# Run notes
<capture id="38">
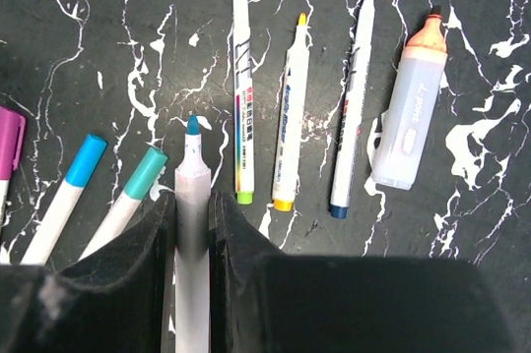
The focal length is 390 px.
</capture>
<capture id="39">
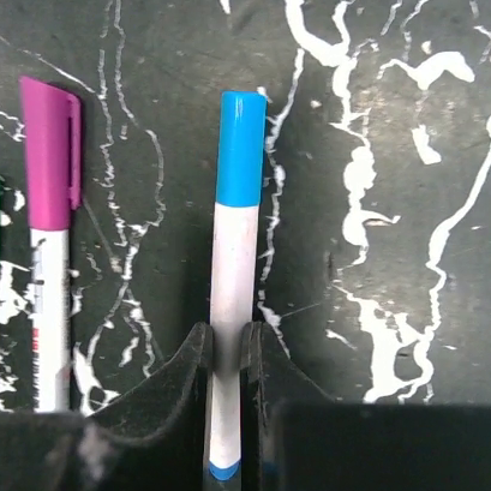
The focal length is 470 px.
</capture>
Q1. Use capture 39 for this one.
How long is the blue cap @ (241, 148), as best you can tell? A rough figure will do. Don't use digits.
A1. Three centimetres

